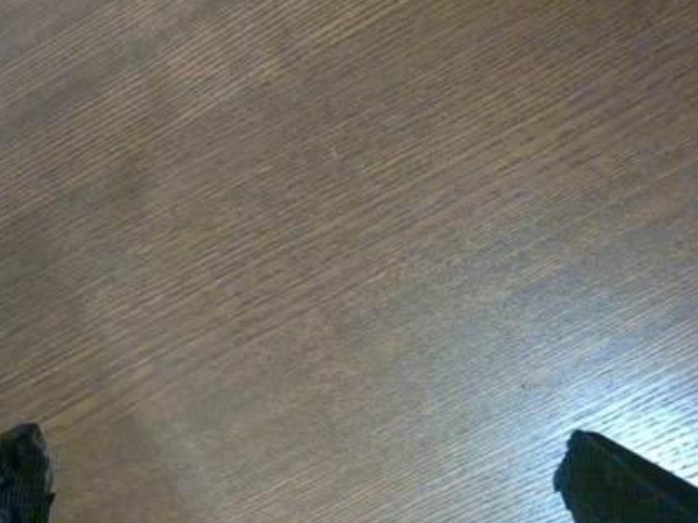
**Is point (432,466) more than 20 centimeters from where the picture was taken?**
Yes.

